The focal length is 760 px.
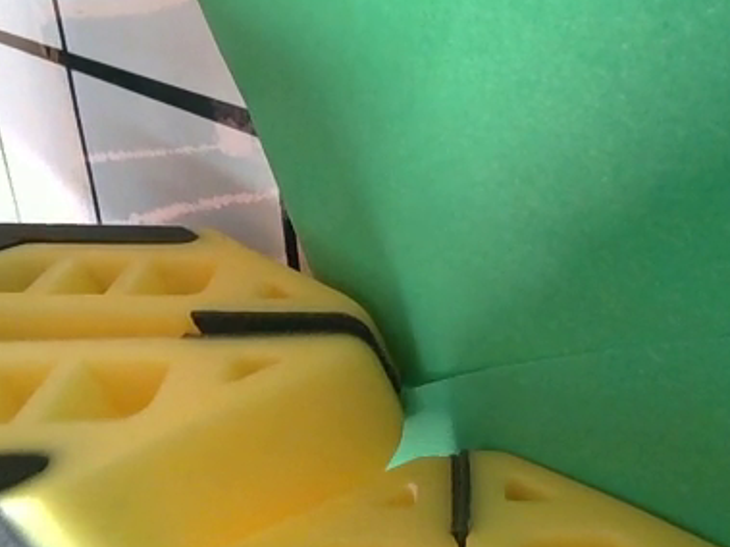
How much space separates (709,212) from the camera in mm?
58

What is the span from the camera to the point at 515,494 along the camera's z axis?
81 millimetres

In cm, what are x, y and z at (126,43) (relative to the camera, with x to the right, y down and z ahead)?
(-4.6, -4.5, 15.1)

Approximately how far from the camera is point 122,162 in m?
0.17

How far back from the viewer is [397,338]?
98mm

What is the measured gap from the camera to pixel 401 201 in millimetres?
87

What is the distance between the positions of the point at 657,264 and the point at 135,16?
0.376 ft

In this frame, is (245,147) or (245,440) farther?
(245,147)

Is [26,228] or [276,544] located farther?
[26,228]

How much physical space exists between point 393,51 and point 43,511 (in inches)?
2.12

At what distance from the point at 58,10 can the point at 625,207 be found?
0.16 m

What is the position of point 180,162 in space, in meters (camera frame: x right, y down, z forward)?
(-0.034, -0.021, 0.146)

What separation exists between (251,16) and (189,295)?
40 mm

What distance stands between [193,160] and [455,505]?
0.283 ft

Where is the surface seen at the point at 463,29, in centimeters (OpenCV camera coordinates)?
(0.9, -2.3, 7.1)

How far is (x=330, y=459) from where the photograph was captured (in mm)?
83

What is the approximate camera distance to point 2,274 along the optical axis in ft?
0.36

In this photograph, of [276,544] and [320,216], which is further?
[320,216]

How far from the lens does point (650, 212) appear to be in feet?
0.20

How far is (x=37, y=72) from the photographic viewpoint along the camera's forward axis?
211mm

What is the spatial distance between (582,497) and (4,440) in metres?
0.06
